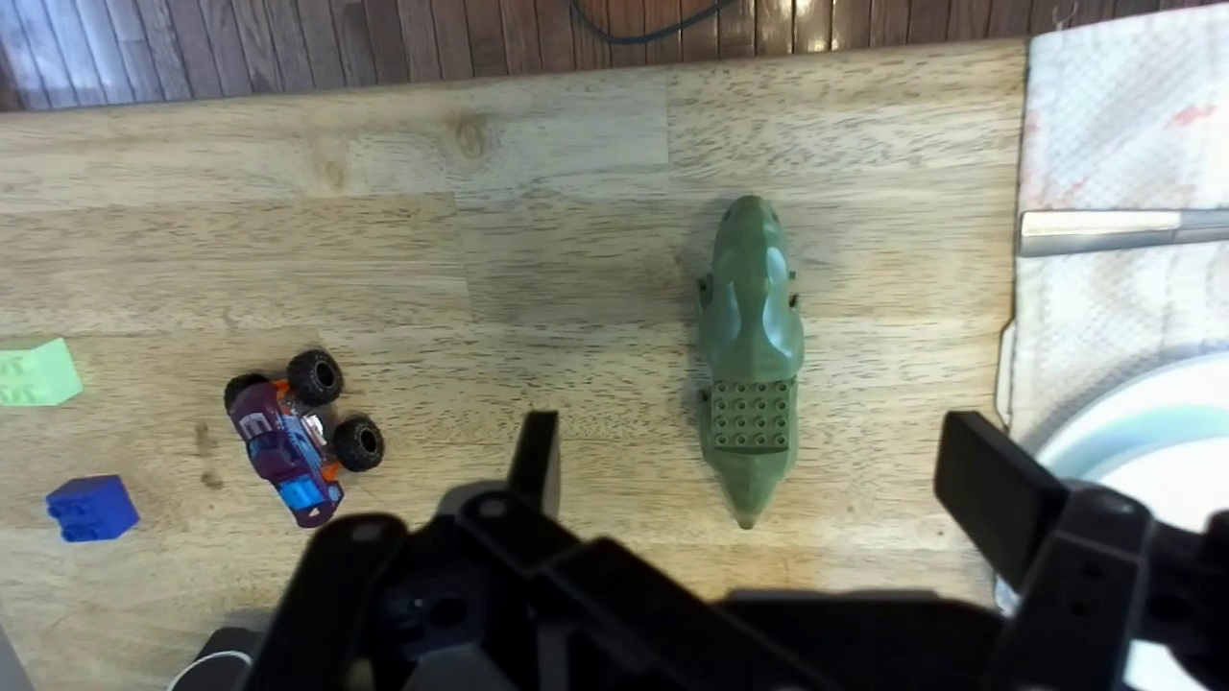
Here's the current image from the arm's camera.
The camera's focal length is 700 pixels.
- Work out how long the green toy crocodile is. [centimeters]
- Lengthwise, the green toy crocodile comes in at around 14.5 cm.
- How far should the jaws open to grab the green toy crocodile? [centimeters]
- The green toy crocodile is approximately 3.7 cm in width.
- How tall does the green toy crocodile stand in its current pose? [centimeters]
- The green toy crocodile stands 5.4 cm high.
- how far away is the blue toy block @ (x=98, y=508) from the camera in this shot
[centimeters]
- In this image, the depth of the blue toy block @ (x=98, y=508) is roughly 39.8 cm.
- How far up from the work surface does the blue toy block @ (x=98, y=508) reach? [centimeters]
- In this pose, the height of the blue toy block @ (x=98, y=508) is 2.4 cm.
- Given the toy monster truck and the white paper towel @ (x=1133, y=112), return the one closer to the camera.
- Between the toy monster truck and the white paper towel @ (x=1133, y=112), the one closer to the camera is the white paper towel.
